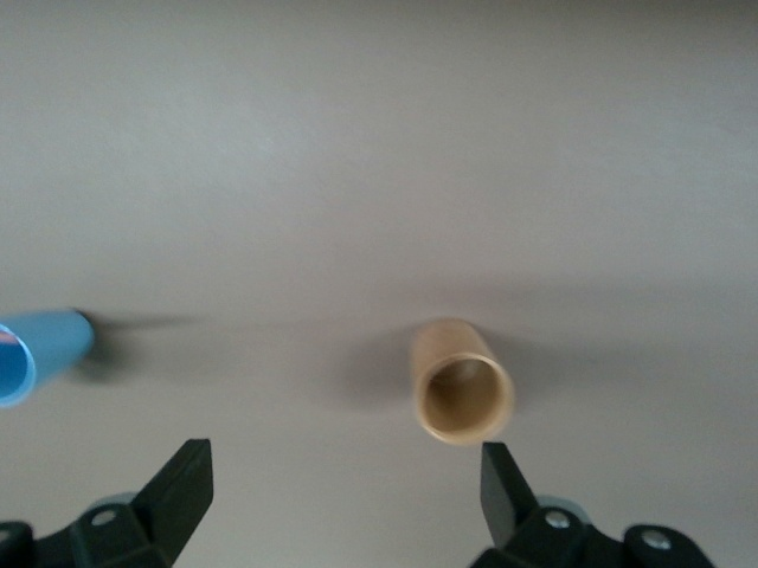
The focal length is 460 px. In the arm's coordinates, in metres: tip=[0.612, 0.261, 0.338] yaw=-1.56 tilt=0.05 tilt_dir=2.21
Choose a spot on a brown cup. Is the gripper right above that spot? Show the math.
Brown cup: at (462, 387)
Going straight down, the gripper lands at: (381, 294)
Error right in the image ≈ 0.087 m
Error up in the image ≈ -0.101 m
Image right, in the arm's axes = (cos(yaw), sin(yaw)) = (cos(-1.56), sin(-1.56)) = (0.011, -1.000)
Image up, in the arm's axes = (-sin(yaw), cos(yaw)) = (1.000, 0.011)
Move = error right · image right + error up · image up = 0.087 · (0.011, -1.000) + (-0.101) · (1.000, 0.011) = (-0.100, -0.088) m
New position = tip + move = (0.612, 0.261) + (-0.100, -0.088) = (0.512, 0.173) m
Length of the move = √((-0.100)² + (-0.088)²) = 0.133 m
Lined up (within 0.02 m)? 0.133 ≥ 0.02, so no
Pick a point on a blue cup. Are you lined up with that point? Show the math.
Blue cup: at (40, 342)
Going straight down, the gripper lands at: (381, 294)
Error right in the image ≈ -0.319 m
Error up in the image ≈ -0.028 m
Image right, in the arm's axes = (cos(yaw), sin(yaw)) = (cos(-1.56), sin(-1.56)) = (0.011, -1.000)
Image up, in the arm's axes = (-sin(yaw), cos(yaw)) = (1.000, 0.011)
Move = error right · image right + error up · image up = -0.319 · (0.011, -1.000) + (-0.028) · (1.000, 0.011) = (-0.032, 0.319) m
New position = tip + move = (0.612, 0.261) + (-0.032, 0.319) = (0.580, 0.580) m
Length of the move = √((-0.032)² + 0.319²) = 0.321 m
Lined up (within 0.02 m)? 0.321 ≥ 0.02, so no
